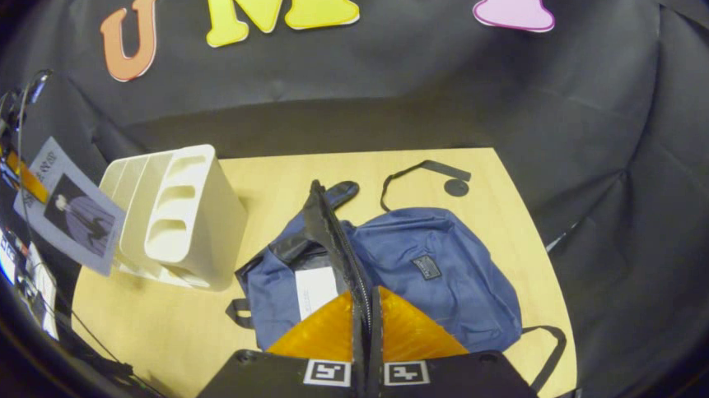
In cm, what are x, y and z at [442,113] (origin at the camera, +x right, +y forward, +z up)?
(20.6, 58.6, 23.0)

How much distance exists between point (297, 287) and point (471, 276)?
0.271 metres

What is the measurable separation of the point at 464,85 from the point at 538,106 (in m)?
0.194

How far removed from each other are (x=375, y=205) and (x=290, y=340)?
1.625ft

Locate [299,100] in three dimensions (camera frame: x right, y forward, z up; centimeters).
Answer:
(-13.0, 59.0, 26.1)

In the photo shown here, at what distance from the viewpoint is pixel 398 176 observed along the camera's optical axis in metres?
0.636

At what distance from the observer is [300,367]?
6.7cm

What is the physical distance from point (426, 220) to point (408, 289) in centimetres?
14.0

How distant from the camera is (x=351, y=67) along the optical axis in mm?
515

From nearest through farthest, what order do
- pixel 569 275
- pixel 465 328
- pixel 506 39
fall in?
pixel 465 328 < pixel 506 39 < pixel 569 275

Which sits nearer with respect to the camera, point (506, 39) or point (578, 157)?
point (506, 39)

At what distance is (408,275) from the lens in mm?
394

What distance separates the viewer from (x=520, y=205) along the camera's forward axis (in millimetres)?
519

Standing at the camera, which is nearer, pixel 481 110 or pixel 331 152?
pixel 481 110

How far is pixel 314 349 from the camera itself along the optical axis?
0.273 ft

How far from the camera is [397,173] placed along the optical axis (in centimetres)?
64.3

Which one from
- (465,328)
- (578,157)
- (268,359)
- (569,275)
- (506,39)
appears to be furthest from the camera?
(569,275)

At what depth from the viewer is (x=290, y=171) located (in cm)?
70.0

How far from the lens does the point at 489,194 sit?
0.557 metres

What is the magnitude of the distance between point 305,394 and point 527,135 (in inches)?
28.49

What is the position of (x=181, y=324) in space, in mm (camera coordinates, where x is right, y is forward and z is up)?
(-342, 394, -280)

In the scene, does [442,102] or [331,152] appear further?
[331,152]

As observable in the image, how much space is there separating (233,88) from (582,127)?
0.890 meters
